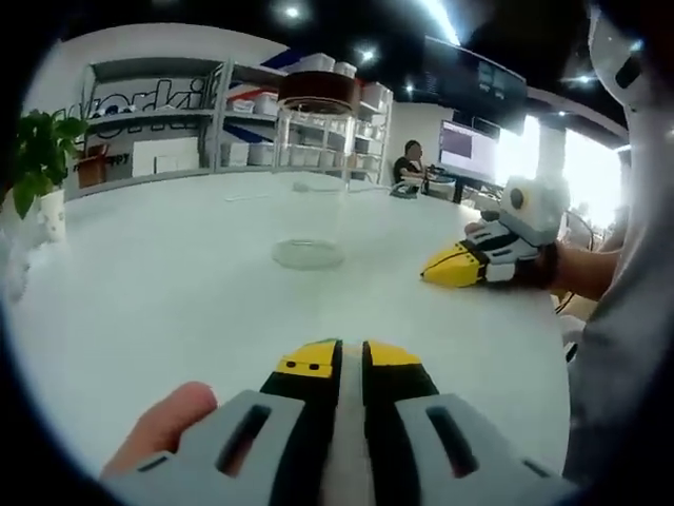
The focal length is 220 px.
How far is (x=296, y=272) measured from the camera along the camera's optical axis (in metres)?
0.220

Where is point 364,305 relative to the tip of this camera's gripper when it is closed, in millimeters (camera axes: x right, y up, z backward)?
(21, 1, -59)

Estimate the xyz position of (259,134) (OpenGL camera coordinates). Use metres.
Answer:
(-1.061, 1.414, -2.418)

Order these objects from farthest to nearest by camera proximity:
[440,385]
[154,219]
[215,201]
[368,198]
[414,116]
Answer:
[414,116]
[368,198]
[215,201]
[154,219]
[440,385]

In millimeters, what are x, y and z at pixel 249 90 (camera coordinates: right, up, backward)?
(-1128, 1863, -1998)

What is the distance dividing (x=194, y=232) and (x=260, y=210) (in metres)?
0.169

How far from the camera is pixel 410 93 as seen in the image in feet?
12.203

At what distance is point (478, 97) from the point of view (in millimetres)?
705

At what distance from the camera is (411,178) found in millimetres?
2414

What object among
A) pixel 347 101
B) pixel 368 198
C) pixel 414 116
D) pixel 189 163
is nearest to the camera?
pixel 347 101

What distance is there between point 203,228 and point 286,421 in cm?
33.4

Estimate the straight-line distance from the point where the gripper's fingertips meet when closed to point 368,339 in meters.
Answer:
0.031

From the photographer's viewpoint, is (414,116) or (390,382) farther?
(414,116)

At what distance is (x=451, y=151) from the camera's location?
878 mm

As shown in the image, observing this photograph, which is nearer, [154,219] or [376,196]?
[154,219]

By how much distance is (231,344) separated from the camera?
4.78 inches

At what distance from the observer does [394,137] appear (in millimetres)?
4231

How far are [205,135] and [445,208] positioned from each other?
2.447 m

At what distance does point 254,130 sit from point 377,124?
7.069 ft

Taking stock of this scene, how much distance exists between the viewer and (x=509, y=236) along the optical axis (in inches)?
8.45

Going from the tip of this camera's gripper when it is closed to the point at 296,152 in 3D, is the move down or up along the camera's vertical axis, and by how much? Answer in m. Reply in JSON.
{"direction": "up", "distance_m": 0.139}

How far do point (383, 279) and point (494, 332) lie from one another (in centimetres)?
12.4

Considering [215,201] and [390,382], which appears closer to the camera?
[390,382]

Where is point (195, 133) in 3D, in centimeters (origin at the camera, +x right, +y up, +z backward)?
(-159.5, 121.4, -177.2)

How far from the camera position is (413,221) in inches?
18.12

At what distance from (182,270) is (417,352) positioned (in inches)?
9.08

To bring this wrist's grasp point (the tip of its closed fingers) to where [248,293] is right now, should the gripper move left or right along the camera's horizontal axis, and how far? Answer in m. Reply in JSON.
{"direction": "left", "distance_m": 0.079}
